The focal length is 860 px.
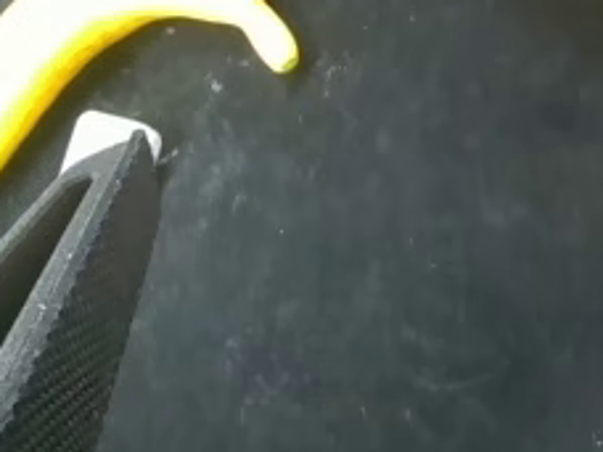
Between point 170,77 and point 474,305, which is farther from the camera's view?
point 170,77

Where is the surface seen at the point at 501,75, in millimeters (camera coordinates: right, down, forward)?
(73, -54, 303)

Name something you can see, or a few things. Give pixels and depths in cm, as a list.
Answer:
- banana (80, 48): 37.4 cm

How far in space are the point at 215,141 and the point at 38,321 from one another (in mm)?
261

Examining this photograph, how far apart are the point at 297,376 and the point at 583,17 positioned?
0.17m

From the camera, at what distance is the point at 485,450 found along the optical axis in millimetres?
282

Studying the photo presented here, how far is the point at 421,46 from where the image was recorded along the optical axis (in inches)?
12.61

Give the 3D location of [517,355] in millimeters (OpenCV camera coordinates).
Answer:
(73, 43, 282)

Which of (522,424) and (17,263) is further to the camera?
(522,424)

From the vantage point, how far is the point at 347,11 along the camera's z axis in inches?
13.30

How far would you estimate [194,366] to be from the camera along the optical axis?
340 millimetres

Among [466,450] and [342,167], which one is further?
[342,167]

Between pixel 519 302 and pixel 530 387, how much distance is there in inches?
1.11

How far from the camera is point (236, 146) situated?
0.35 m

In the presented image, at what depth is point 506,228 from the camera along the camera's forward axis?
292 mm

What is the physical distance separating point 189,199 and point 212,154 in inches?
0.81

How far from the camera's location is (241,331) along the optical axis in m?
0.33

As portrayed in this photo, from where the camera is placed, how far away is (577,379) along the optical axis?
10.69 inches
